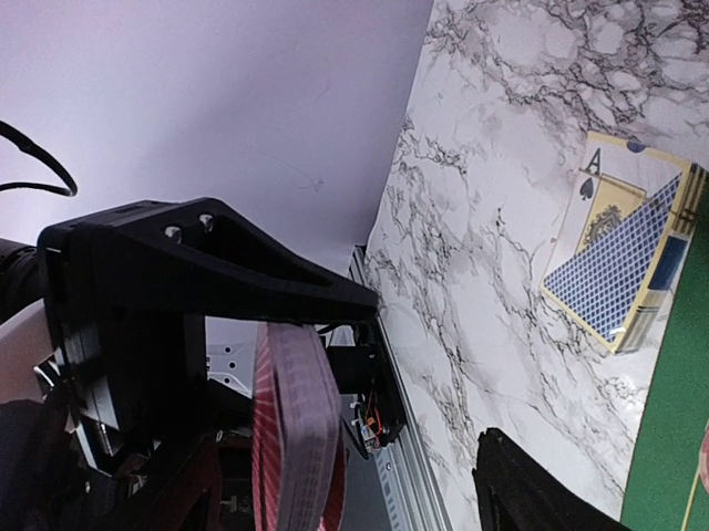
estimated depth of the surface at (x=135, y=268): 8.8 cm.
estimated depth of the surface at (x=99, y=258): 8.5 cm.
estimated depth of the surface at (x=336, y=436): 6.6 cm.
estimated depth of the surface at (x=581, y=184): 16.5 cm.
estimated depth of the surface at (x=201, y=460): 8.0 cm.
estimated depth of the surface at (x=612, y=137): 14.4 cm.
